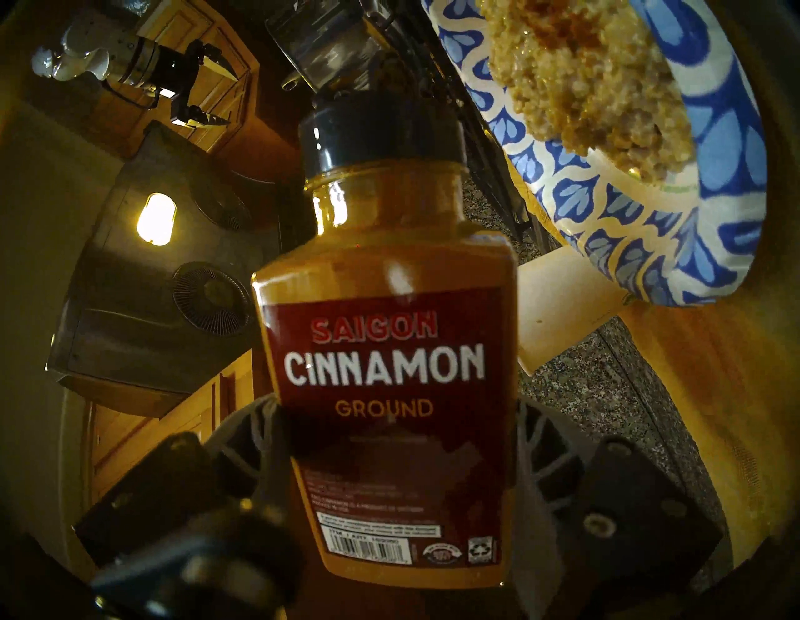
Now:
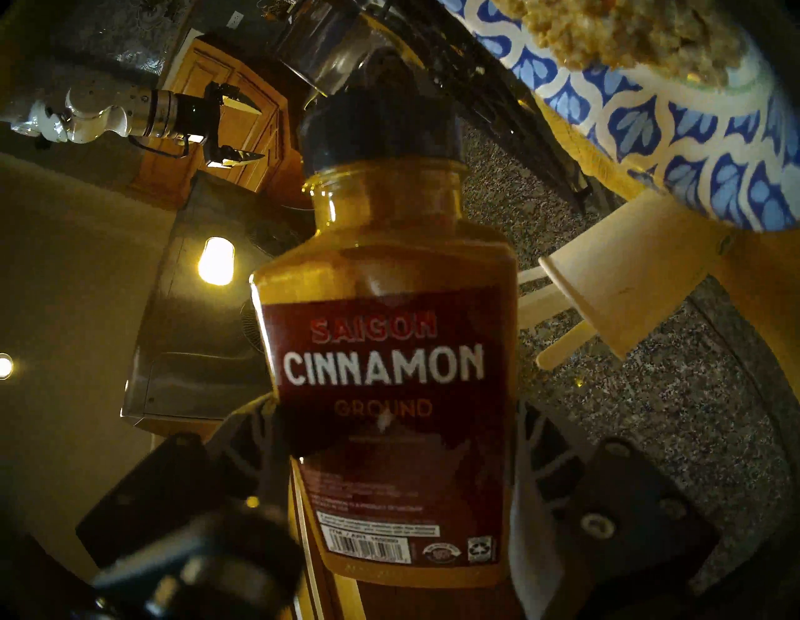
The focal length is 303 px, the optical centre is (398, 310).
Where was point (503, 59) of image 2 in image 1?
[483, 113]
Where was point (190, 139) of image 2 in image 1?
[161, 93]
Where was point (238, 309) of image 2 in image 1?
[173, 273]
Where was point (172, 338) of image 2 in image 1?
[102, 295]
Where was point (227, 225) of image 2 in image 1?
[172, 182]
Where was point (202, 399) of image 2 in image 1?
[127, 364]
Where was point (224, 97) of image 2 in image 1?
[205, 57]
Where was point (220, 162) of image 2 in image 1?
[185, 121]
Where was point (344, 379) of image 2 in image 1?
moved
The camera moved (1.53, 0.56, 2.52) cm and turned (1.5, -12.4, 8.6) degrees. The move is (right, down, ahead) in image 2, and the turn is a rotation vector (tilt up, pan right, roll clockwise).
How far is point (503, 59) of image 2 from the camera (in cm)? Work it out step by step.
Match in image 1: (483, 113)
Lens distortion: too large to triangulate
Depth ≈ 14.0 cm
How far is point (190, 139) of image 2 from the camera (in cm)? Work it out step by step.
Match in image 1: (161, 93)
Lens distortion: too large to triangulate
Depth ≈ 44.0 cm
